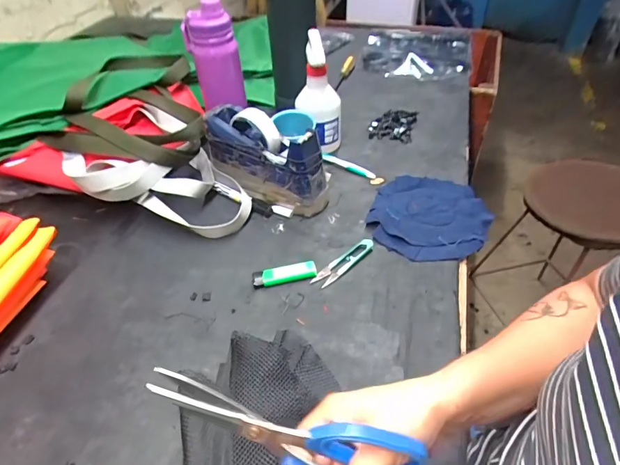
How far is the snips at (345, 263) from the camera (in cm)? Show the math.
Opposite edges: (311, 284), (370, 239)
True size ≈ 9.8 cm
Size in the image = √((370 − 311)² + (284 − 239)²) = 74 px
Focal length ≈ 390 px
Depth = focal length × true size ÷ size in the image = 390 × 9.8 ÷ 74 = 51.6 cm
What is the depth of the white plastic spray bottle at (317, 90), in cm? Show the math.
Opposite edges: (306, 44), (338, 147)
True size ≈ 18.5 cm
Size in the image = √((338 − 306)² + (147 − 44)²) = 108 px
Depth = focal length × true size ÷ size in the image = 390 × 18.5 ÷ 108 = 66.8 cm
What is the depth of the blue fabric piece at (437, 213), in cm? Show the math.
Opposite edges: (365, 219), (493, 219)
True size ≈ 18.8 cm
Size in the image = 493 − 365 = 128 px
Depth = focal length × true size ÷ size in the image = 390 × 18.8 ÷ 128 = 57.3 cm
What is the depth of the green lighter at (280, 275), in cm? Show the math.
Opposite edges: (253, 280), (316, 268)
True size ≈ 8.2 cm
Size in the image = √((316 − 253)² + (280 − 268)²) = 64 px
Depth = focal length × true size ÷ size in the image = 390 × 8.2 ÷ 64 = 50.0 cm
